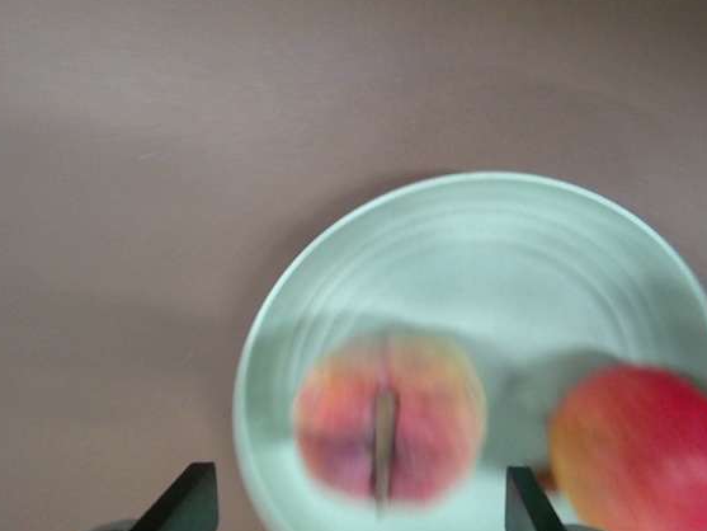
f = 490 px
Lateral shift needed to align the end effector with the green plate located at (551, 283)? No need to be exact. Reply in plain English.
3 inches to the right, approximately.
Which vertical way does the arm shift, in its camera's picture, to aim straight at the peach located at (390, 417)? Reply in plain English.
Up, toward the peach located at (390, 417).
how much further does the gripper need to advance to be level with the green plate located at (551, 283)
No need to be exact. Reply in plain English.
3 inches from the fingertips.
